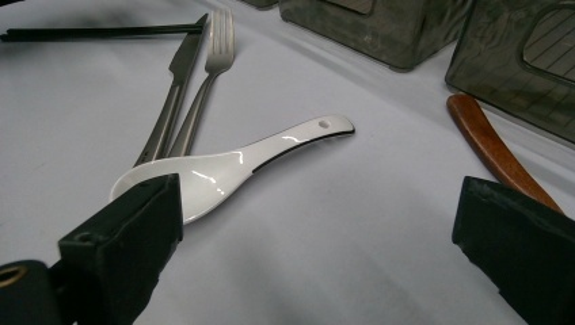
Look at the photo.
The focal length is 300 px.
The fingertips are 3.7 cm off the table.
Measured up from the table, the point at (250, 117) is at 0.0 cm.
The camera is 12.8 cm above the table.
